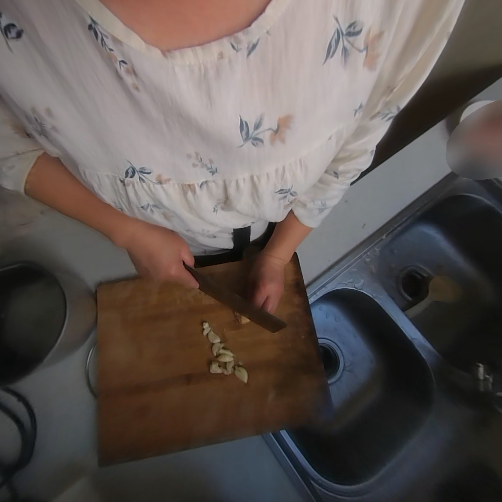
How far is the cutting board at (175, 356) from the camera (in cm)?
42.8
